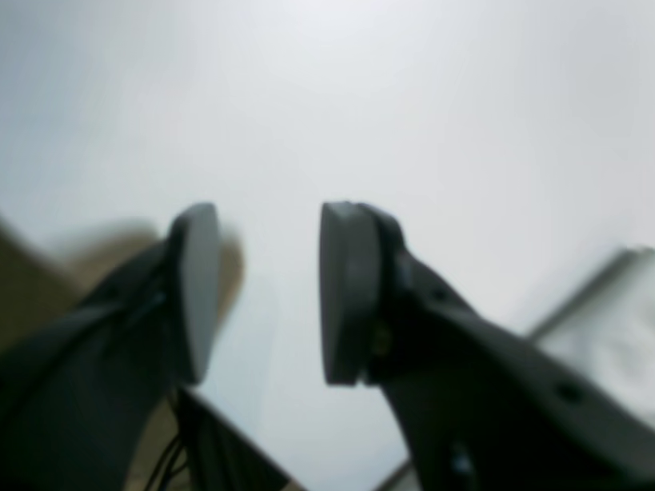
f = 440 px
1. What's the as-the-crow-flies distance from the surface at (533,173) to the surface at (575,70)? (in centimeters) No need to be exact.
4 centimeters
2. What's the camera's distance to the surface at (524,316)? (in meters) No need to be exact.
0.21 meters
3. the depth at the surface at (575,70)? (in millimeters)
179 millimeters
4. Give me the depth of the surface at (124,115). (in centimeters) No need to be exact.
12 centimeters
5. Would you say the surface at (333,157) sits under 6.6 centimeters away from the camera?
no
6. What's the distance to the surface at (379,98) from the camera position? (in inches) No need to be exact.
6 inches
